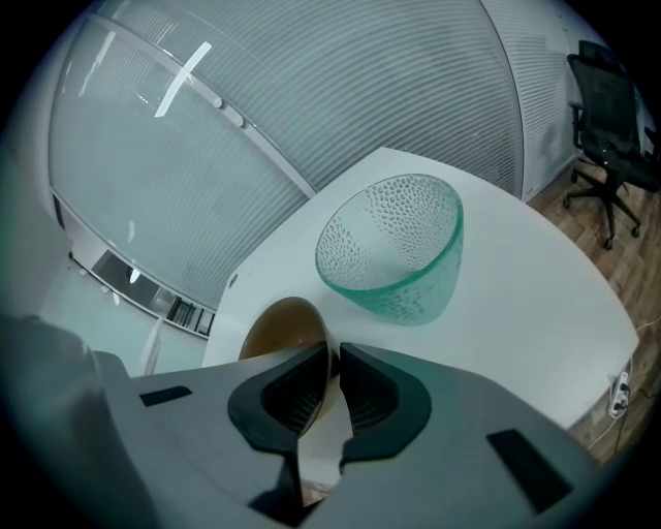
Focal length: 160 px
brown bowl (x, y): x=277, y=325
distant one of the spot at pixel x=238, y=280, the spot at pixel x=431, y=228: spot at pixel x=238, y=280
